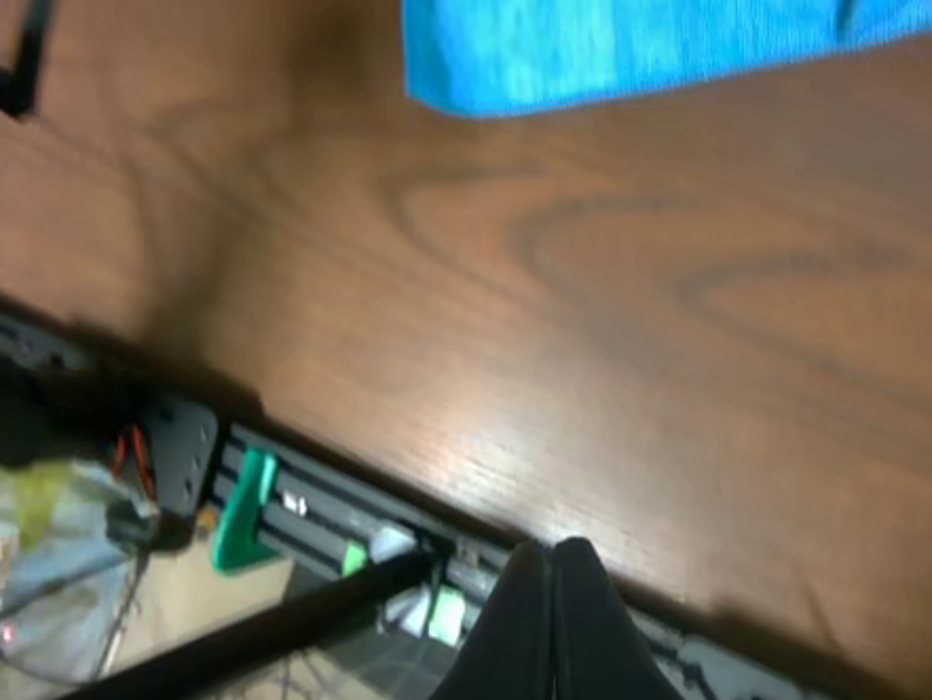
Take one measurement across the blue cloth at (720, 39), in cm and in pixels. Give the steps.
Actual size: about 26.6 cm
Endpoints: (406, 39), (892, 39)
Size in the image = 892 - 406 = 486 px
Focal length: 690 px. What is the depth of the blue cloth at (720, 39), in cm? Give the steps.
Distance from the camera = focal length * actual size / size in the image = 690 * 26.6 / 486 = 37.8 cm
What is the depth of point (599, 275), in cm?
37.7
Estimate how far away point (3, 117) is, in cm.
56.4
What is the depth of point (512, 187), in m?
0.398
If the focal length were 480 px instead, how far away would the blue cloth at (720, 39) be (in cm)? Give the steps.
Distance from the camera = focal length * actual size / size in the image = 480 * 26.6 / 486 = 26.3 cm
